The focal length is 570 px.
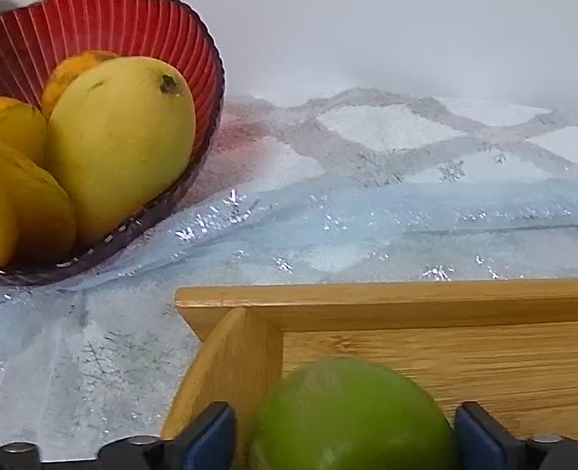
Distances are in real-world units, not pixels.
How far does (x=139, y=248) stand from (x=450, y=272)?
0.503 ft

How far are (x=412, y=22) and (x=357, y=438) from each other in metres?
0.43

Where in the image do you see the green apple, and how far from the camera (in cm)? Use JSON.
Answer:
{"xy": [351, 458], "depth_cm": 11.8}

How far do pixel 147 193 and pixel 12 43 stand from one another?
18.7 cm

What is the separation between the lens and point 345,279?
0.27m

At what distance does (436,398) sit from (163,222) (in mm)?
157

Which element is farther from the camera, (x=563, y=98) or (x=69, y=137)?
(x=563, y=98)

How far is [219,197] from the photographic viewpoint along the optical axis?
285mm

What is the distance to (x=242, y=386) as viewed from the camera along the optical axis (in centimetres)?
19.3

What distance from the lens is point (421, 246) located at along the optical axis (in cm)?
28.7

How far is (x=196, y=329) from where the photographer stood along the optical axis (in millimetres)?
227

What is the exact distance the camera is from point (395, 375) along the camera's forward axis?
137 millimetres

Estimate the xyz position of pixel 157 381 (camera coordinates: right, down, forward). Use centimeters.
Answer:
(-5.5, 5.9, 22.4)

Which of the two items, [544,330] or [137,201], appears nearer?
[544,330]

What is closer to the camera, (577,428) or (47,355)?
(577,428)

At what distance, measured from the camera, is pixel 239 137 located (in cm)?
41.0

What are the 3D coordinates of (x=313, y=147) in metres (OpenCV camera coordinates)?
(0.016, -0.060, 0.387)

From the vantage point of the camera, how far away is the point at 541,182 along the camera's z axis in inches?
12.98
